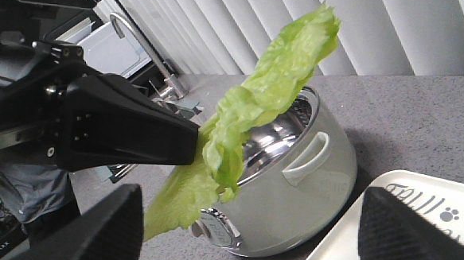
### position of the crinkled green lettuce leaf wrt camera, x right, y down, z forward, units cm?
(-0.1, -0.5, 17.1)

